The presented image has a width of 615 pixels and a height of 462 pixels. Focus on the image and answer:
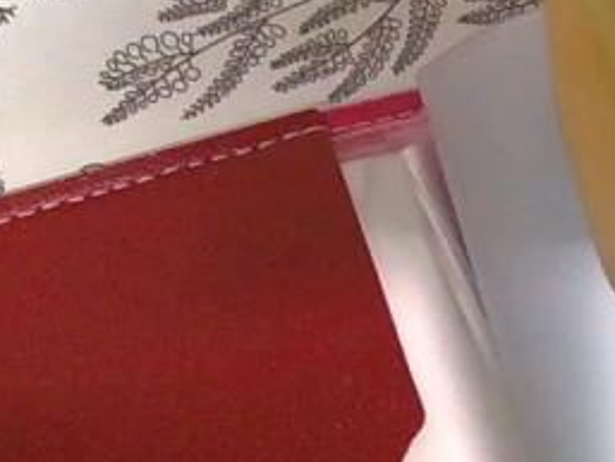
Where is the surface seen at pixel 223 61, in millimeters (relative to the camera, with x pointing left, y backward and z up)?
(11, -127, 22)

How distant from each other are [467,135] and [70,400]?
55mm

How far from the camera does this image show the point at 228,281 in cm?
11.2

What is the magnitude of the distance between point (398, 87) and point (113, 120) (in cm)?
3.7

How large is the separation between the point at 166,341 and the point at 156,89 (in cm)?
3.5

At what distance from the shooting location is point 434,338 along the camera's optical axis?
0.352ft

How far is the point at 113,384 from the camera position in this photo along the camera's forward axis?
0.11 metres

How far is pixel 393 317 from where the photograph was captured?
108 millimetres

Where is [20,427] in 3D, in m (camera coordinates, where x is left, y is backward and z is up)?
(0.032, -0.108, -0.022)

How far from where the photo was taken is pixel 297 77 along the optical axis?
0.410ft

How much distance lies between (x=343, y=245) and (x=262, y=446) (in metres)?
0.03

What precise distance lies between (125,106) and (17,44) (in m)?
0.02

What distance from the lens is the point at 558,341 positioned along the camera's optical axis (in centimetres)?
10.1

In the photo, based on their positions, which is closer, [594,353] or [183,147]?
[594,353]

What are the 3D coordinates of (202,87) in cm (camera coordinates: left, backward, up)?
(1.3, -12.6, 1.9)

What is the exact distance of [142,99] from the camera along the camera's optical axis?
126mm

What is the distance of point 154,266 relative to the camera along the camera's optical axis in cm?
11.3

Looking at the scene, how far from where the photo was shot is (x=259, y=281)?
0.365ft
